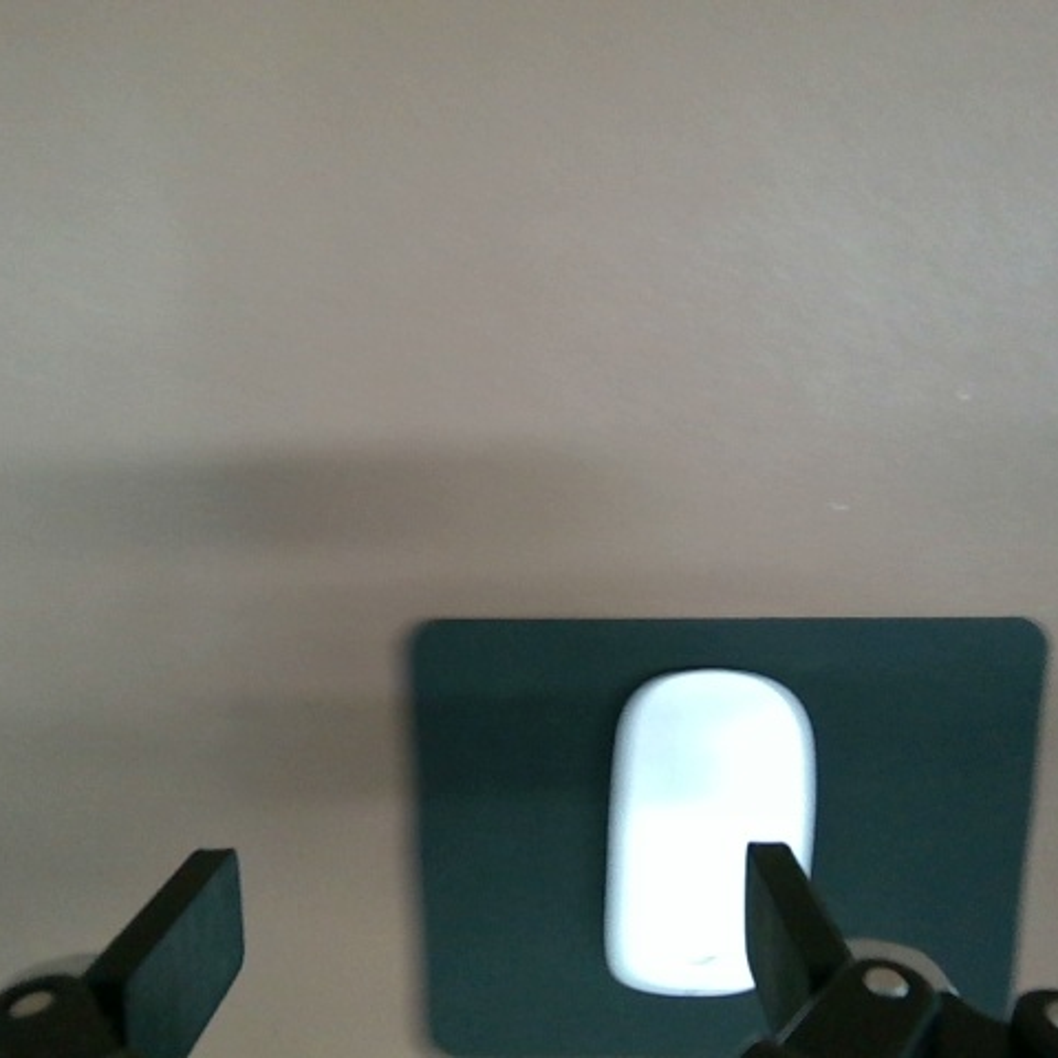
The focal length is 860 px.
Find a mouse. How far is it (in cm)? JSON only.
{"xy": [713, 748], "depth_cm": 26.9}
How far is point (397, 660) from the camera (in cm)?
27.8
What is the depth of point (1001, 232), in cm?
25.2
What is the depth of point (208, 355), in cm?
26.2
